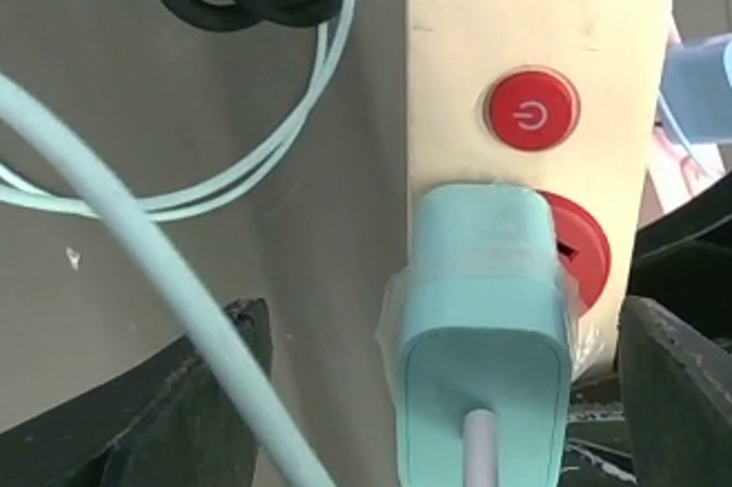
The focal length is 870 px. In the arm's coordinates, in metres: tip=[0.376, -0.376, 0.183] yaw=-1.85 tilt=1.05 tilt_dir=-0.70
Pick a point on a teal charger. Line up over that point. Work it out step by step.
Teal charger: pixel (486, 316)
Going straight down, the gripper lands at: (159, 286)
Error right in the picture ≈ -0.002 m
Error up in the picture ≈ 0.001 m
Picture right, in the arm's axes = (cos(yaw), sin(yaw)) = (cos(-1.85), sin(-1.85)) = (-0.276, -0.961)
Picture up, in the arm's axes = (-sin(yaw), cos(yaw)) = (0.961, -0.276)
Move = error right × picture right + error up × picture up = -0.002 × (-0.276, -0.961) + 0.001 × (0.961, -0.276) = (0.002, 0.002) m
New position = tip + move = (0.376, -0.376) + (0.002, 0.002) = (0.378, -0.374) m
Length of the move = √(0.002² + 0.002²) = 0.003 m
Lined up already (within 0.02 m)? 0.003 < 0.02, so yes
